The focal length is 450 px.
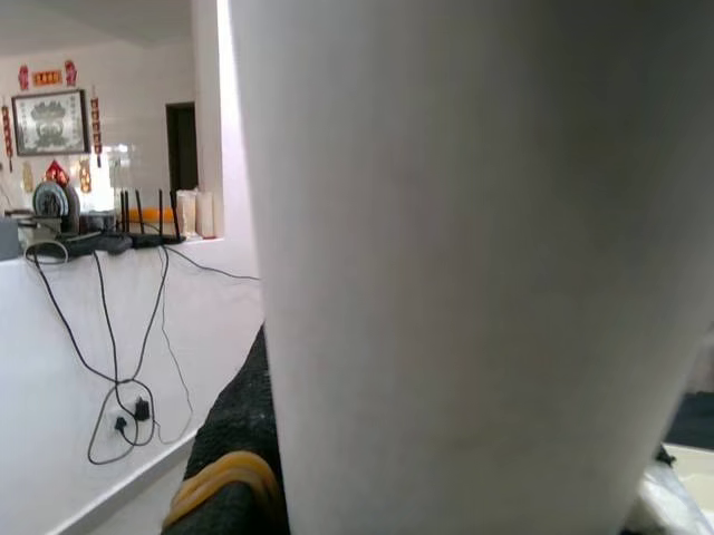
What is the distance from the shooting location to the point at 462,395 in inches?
2.10

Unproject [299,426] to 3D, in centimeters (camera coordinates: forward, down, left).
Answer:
(6.2, 2.3, 0.8)

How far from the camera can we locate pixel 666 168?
4.8cm

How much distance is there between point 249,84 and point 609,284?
0.047m

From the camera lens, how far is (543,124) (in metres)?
0.047

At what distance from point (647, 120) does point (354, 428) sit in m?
0.049

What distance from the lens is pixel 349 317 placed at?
54mm

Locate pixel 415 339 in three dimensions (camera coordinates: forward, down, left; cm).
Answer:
(5.2, 0.9, -0.7)

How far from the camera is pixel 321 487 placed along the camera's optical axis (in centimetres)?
6.3

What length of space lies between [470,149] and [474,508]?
46 mm

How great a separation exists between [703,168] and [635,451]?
0.036 metres

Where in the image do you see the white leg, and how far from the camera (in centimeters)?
(469, 268), 5.0 centimeters

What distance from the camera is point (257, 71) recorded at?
0.172 feet

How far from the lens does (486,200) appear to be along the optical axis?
49 mm

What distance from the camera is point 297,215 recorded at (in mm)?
54
